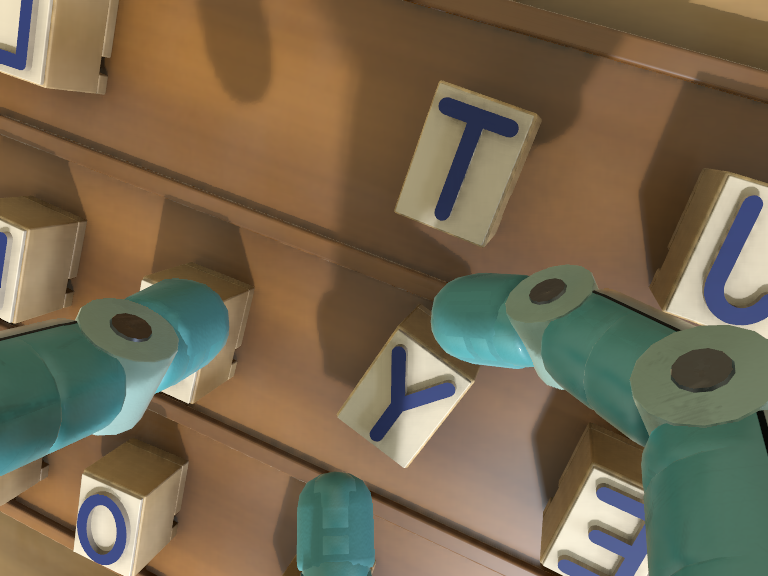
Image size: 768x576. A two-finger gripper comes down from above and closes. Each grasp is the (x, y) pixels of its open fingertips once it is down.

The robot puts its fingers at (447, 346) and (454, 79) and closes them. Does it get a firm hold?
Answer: No

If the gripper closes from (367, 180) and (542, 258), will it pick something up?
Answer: Yes

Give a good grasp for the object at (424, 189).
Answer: [[389, 131], [563, 197]]

